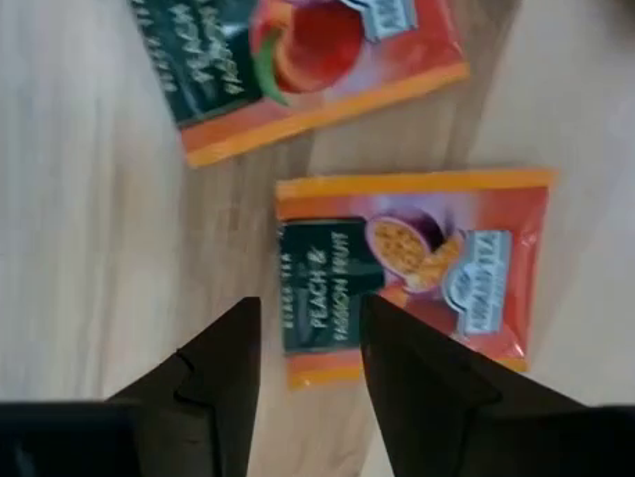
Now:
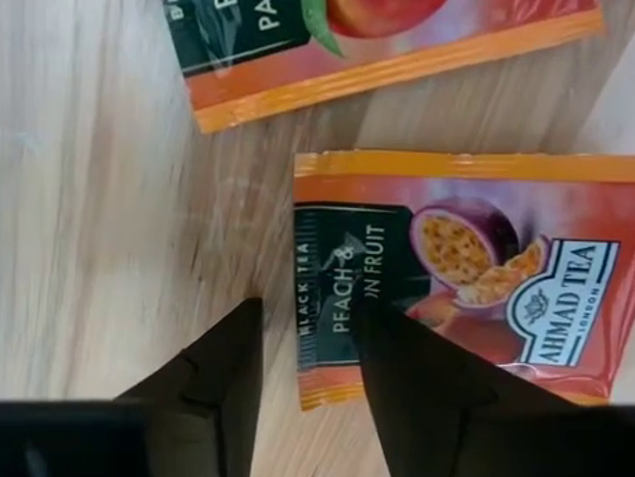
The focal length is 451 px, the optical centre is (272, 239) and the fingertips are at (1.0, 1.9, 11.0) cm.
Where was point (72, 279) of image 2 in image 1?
[101, 290]
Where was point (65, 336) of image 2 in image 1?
[96, 337]
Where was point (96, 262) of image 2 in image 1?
[118, 275]
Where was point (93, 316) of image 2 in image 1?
[118, 318]
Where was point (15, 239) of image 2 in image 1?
[57, 261]
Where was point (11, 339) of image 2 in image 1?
[53, 342]
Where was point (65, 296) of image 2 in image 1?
[95, 303]
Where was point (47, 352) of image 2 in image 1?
[82, 352]
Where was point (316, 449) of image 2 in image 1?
[304, 424]
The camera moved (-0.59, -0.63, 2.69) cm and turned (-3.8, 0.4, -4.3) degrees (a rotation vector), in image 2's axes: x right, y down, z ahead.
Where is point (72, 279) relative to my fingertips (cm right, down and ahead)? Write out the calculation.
Same point in image 1: (101, 290)
Lens distortion: small
Without the rotation = (101, 290) rotated by (3.8, -0.4, 4.3) degrees = (96, 247)
Disparity in y = 247 - 279 = -32 px
Pixels from centre = 247 - 239 = 8 px
Depth = (focal length * move down - pixels from centre * move ahead) / disparity = (451 * (-0.63) - 8 * 2.69) / (-32) = (-284.13 - 21.52) / (-32) = -305.65 / (-32) = 9.6 cm
Right of the camera = (x - centre x) * depth / focal length = (72 - 272) * 9.6 / 451 = -4.3 cm
Down from the camera = (y - centre y) * depth / focal length = (279 - 239) * 9.6 / 451 = 0.9 cm
From the fingertips = (right, down, depth) - fingertips = (-4.3, 0.9, 9.6) - (1.0, 1.9, 11.0) = (-5.3, -1.0, -1.4) cm
Between the fingers? no
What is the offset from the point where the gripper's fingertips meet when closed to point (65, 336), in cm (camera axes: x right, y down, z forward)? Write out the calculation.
Same point in image 1: (96, 337)
Lens distortion: small
Without the rotation = (96, 337) rotated by (3.8, -0.4, 4.3) degrees = (89, 293)
Disparity in y = 293 - 336 = -43 px
Pixels from centre = 293 - 239 = 54 px
Depth = (focal length * move down - pixels from centre * move ahead) / disparity = (451 * (-0.63) - 54 * 2.69) / (-43) = (-284.13 - 145.26) / (-43) = -429.39 / (-43) = 10.0 cm
Right of the camera = (x - centre x) * depth / focal length = (65 - 272) * 10.0 / 451 = -4.6 cm
Down from the camera = (y - centre y) * depth / focal length = (336 - 239) * 10.0 / 451 = 2.2 cm
From the fingertips = (right, down, depth) - fingertips = (-4.6, 2.2, 10.0) - (1.0, 1.9, 11.0) = (-5.6, 0.3, -1.0) cm
Between the fingers? no
